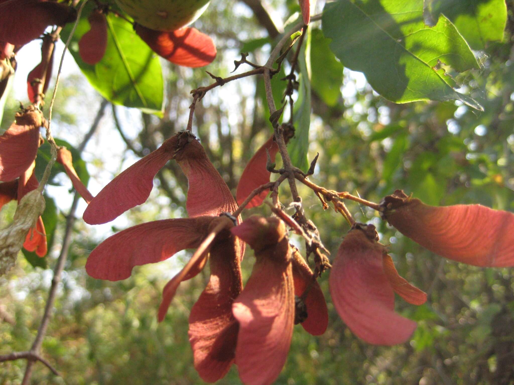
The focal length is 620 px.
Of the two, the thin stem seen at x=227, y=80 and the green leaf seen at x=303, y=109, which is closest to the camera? the thin stem
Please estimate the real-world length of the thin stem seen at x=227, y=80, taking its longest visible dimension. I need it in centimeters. 2 cm
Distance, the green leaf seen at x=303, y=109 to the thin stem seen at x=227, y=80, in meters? 0.05 m
